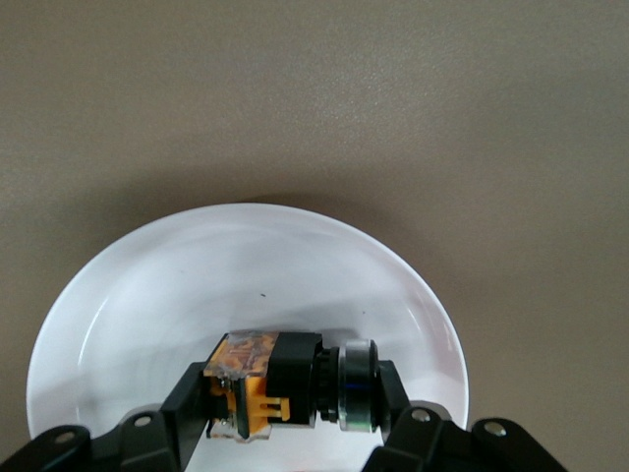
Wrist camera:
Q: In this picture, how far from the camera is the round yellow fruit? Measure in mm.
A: Can't see any round yellow fruit
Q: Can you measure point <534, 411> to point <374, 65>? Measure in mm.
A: Approx. 184 mm
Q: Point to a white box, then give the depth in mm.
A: Can't see any white box
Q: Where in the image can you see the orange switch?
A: <286, 384>
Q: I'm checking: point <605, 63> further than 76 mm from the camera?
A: Yep
